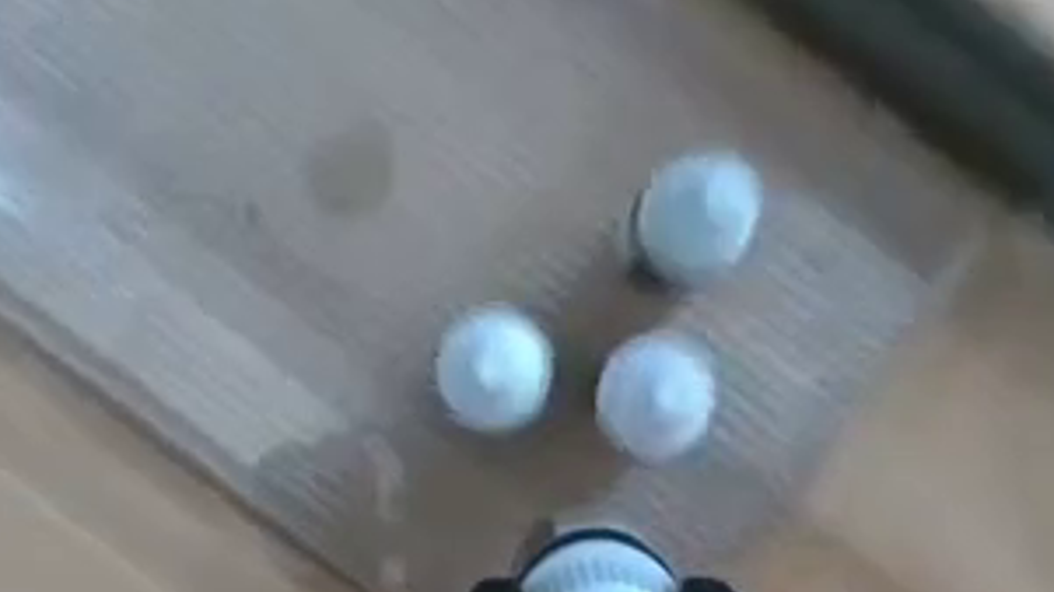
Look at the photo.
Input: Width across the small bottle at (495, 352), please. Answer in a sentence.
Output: To grasp the small bottle at (495, 352), the gripper must open about 2.1 cm.
